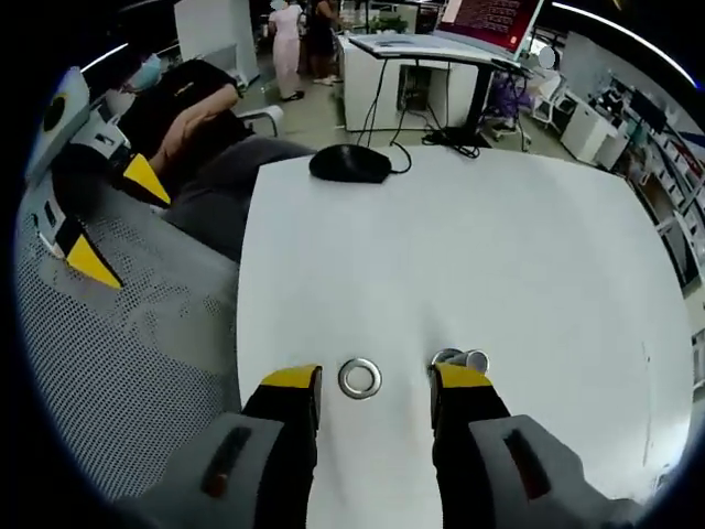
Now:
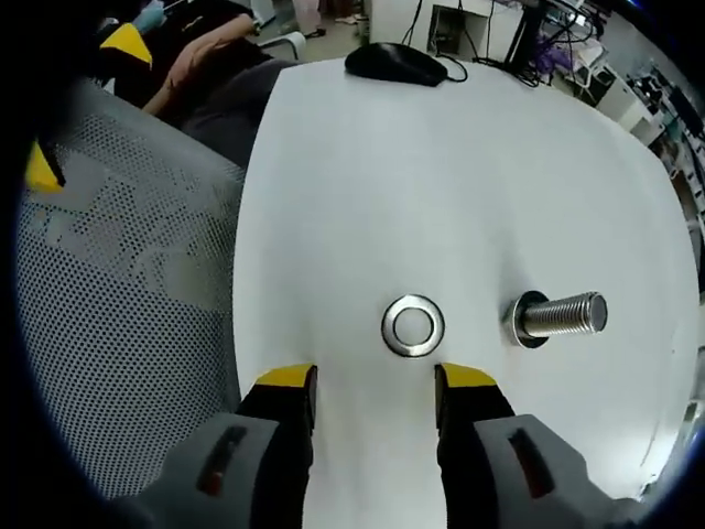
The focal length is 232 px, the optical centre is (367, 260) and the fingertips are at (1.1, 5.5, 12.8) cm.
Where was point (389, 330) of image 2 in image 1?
[343, 381]
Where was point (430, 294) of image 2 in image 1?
[370, 357]
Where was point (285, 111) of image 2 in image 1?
[267, 213]
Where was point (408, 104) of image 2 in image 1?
[357, 203]
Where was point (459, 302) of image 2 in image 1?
[392, 360]
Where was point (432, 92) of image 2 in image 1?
[378, 188]
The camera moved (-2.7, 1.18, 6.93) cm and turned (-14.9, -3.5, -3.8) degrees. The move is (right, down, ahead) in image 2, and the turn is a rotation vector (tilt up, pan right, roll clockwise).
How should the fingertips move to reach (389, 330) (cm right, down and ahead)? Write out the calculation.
Same point in image 1: (343, 381)
Lens distortion: too large to triangulate
Estimated depth: about 13.2 cm
Right of the camera = (x - centre x) * depth / focal length = (389 - 367) * 13.2 / 232 = 1.3 cm
Down from the camera = (y - centre y) * depth / focal length = (330 - 260) * 13.2 / 232 = 4.0 cm
Offset = (right, down, depth) - fingertips = (1.3, 4.0, 13.2) - (1.1, 5.5, 12.8) = (0.2, -1.5, 0.4) cm
Between the fingers? maybe
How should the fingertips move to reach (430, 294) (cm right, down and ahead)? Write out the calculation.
Same point in image 1: (370, 357)
Lens distortion: small
Corrected for the turn = (370, 357) rotated by (14.9, 3.5, 3.8) degrees = (379, 292)
Shift in x = 379 - 430 = -51 px
Pixels from centre = 379 - 367 = 12 px
Depth = (focal length * move right - pixels from centre * move ahead) / shift = (232 * (-2.7) - 12 * 6.93) / (-51) = (-626.4 - 83.16) / (-51) = -709.56 / (-51) = 13.9 cm
Right of the camera = (x - centre x) * depth / focal length = (430 - 367) * 13.9 / 232 = 3.8 cm
Down from the camera = (y - centre y) * depth / focal length = (294 - 260) * 13.9 / 232 = 2.0 cm
Offset = (right, down, depth) - fingertips = (3.8, 2.0, 13.9) - (1.1, 5.5, 12.8) = (2.7, -3.5, 1.1) cm
Between the fingers? no
